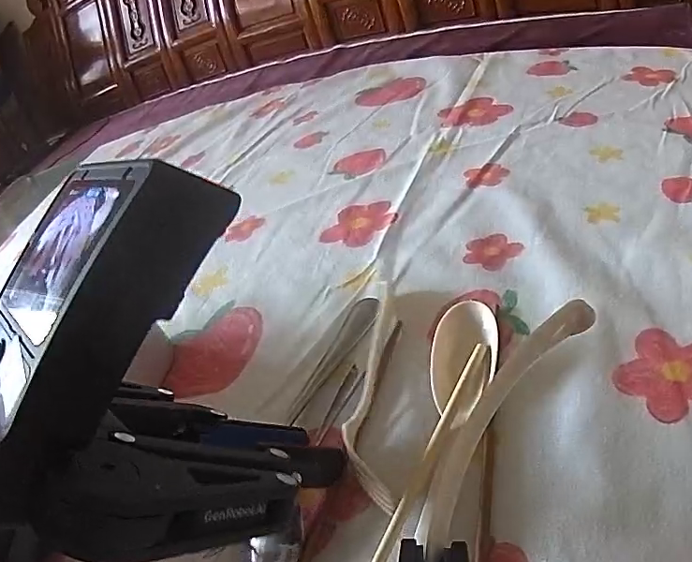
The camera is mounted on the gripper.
1. Checking: how far is pixel column 401, row 117 from my camera right now?
A: 54.6 centimetres
B: 112.8 centimetres
A
2. Depth check: which is nearer the camera, pixel column 169, row 507 or pixel column 242, row 290?
A: pixel column 169, row 507
B: pixel column 242, row 290
A
3. how far away is pixel column 95, row 137 from pixel column 242, row 290
A: 79.8 centimetres
B: 24.3 centimetres
C: 144.6 centimetres
D: 44.1 centimetres
C
